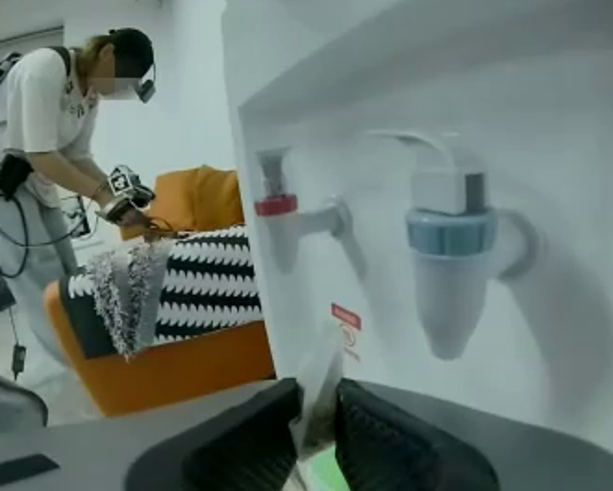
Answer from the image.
### Quick one: depth of the point at (504, 367)? (Unit: cm)
It's 9.8 centimeters away.

### So how far away from us is the point at (252, 123) in this picture? (Unit: cm)
The camera is 19.5 centimeters from the point at (252, 123).

### Which has the larger distance to the camera, the point at (123, 284) or the point at (262, 139)?
That would be the point at (123, 284).

### what is distance of the point at (482, 36) to the camera
(Unit: cm)
Its depth is about 7.0 centimeters.

### Compute the depth of the point at (471, 123) in camera coordinates. (Unit: cm)
Depth: 8.8 centimeters.

### What's the spatial distance between the point at (262, 139) and the point at (482, 36)? (Unit: cm)
~15.9 centimeters

